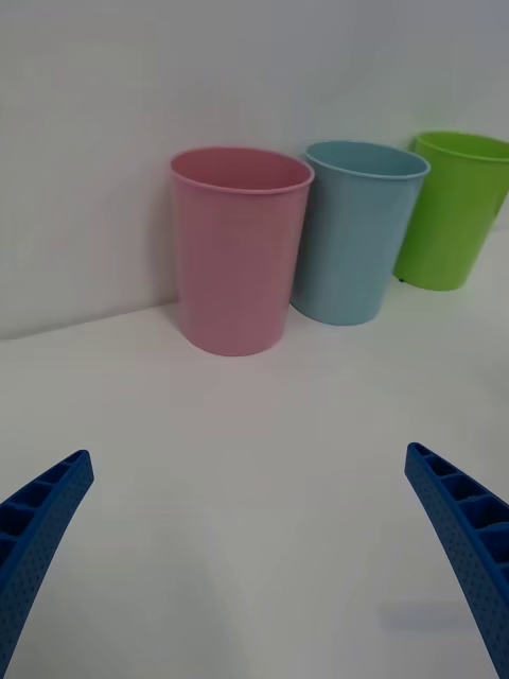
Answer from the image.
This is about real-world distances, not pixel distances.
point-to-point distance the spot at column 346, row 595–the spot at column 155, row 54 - 55.9 centimetres
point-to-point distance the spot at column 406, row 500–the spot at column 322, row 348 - 23.6 centimetres
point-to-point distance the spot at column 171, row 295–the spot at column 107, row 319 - 10.0 centimetres
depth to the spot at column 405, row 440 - 45.9 centimetres
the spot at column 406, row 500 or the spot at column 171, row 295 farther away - the spot at column 171, row 295
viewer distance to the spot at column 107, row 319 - 59.5 centimetres
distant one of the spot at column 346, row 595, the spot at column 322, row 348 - the spot at column 322, row 348
